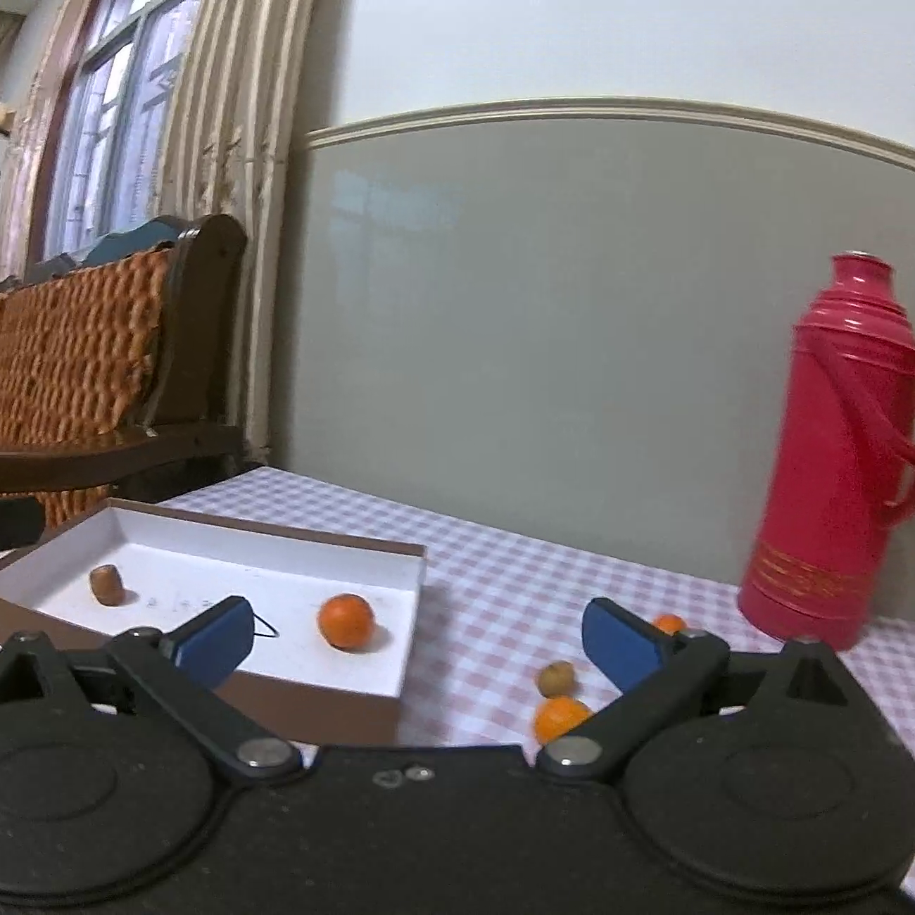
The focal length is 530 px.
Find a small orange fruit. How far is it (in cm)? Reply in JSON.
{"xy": [345, 617], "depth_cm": 35.1}
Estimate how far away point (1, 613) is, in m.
0.262
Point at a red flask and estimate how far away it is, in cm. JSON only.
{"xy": [857, 398], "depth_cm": 30.0}
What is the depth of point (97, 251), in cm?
85.3
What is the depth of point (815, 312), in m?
0.360
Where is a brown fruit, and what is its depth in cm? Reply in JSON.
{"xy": [107, 585], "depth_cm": 35.1}
